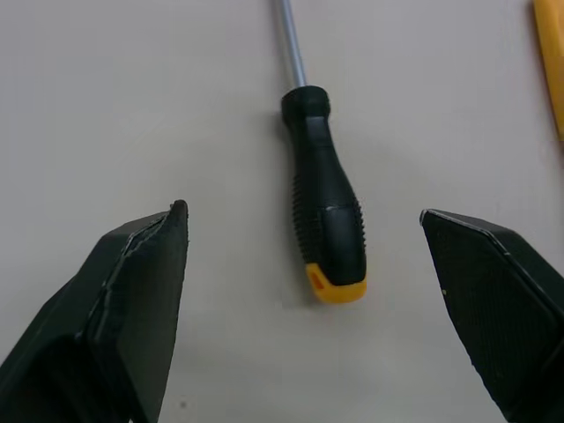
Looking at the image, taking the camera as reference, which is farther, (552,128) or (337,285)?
(552,128)

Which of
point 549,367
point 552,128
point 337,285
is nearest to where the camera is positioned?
point 549,367

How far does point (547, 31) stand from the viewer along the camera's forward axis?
0.177 m

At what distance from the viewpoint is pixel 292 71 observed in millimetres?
162

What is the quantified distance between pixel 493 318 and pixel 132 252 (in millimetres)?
72

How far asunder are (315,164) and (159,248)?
86mm

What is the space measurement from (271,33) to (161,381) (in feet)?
0.507

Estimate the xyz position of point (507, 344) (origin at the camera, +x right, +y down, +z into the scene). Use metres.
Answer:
(0.043, 0.026, 0.065)

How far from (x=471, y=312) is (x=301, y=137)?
0.097m

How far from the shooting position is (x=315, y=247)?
138 mm

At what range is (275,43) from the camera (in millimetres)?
165

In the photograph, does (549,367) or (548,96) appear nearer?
(549,367)

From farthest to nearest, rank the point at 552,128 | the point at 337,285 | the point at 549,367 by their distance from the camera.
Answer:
the point at 552,128 > the point at 337,285 > the point at 549,367

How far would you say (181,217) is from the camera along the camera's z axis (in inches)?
3.70

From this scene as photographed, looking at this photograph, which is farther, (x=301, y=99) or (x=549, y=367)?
(x=301, y=99)

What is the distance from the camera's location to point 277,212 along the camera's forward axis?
0.492 feet

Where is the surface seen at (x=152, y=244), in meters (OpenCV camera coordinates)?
(-0.027, 0.007, 0.072)

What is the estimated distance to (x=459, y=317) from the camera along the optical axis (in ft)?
0.265

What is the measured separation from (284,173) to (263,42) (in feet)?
0.214

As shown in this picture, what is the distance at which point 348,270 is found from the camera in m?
0.134

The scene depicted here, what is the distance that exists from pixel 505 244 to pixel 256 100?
0.402 feet

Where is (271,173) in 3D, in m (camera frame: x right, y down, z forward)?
(-0.004, -0.016, 0.154)

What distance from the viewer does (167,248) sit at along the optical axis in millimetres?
81
